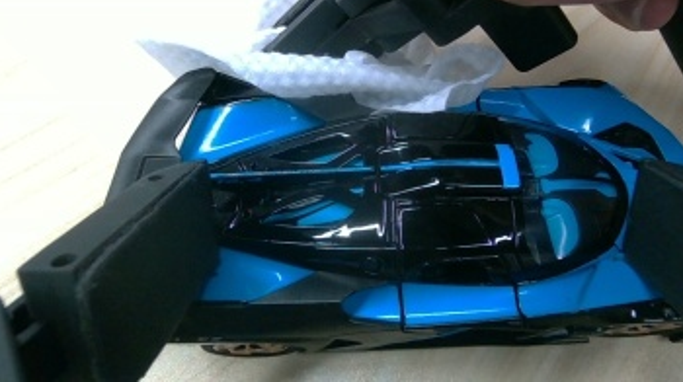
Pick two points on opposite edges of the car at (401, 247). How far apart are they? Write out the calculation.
Real size ≈ 5.5 cm
Edges: (399, 348), (405, 114)
Size in the image = √((405 − 399)² + (348 − 114)²) = 234 px
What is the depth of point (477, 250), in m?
0.084
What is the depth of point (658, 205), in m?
0.077
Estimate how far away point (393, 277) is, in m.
0.082
